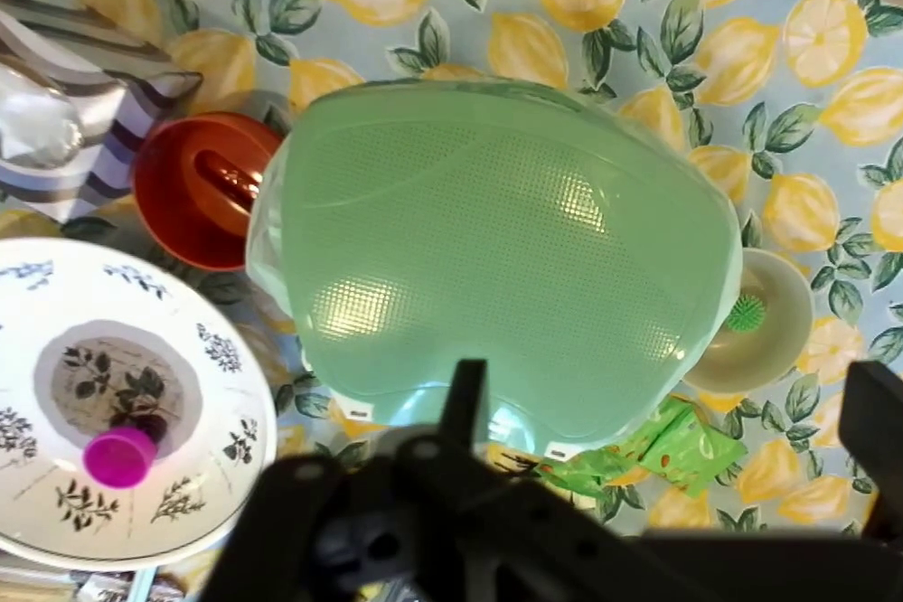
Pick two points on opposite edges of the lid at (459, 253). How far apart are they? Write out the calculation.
Real span ≈ 28.1 cm
Edge pixels: (283, 219), (729, 306)
Apparent span = sqrt((729 - 283)^2 + (306 - 219)^2) = 454 px
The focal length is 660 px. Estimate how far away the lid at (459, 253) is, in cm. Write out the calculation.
Distance = focal length * real span / apparent span = 660 * 28.1 / 454 = 40.9 cm
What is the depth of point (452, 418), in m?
0.129
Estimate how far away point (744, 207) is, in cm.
64.3
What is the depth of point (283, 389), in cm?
67.8
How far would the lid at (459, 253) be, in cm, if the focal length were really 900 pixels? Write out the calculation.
Distance = focal length * real span / apparent span = 900 * 28.1 / 454 = 55.7 cm
